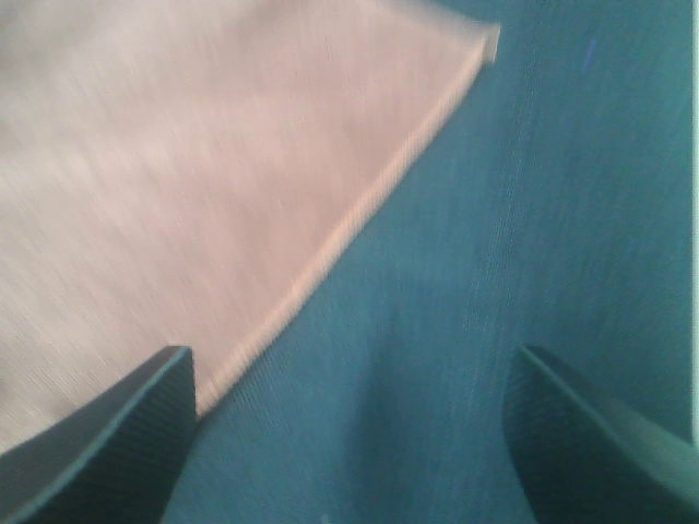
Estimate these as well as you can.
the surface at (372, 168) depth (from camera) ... 9.0 inches
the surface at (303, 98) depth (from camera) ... 9.4 inches
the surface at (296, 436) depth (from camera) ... 7.6 inches
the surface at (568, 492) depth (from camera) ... 3.7 inches
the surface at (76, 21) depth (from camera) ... 10.0 inches
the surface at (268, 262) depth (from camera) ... 8.4 inches
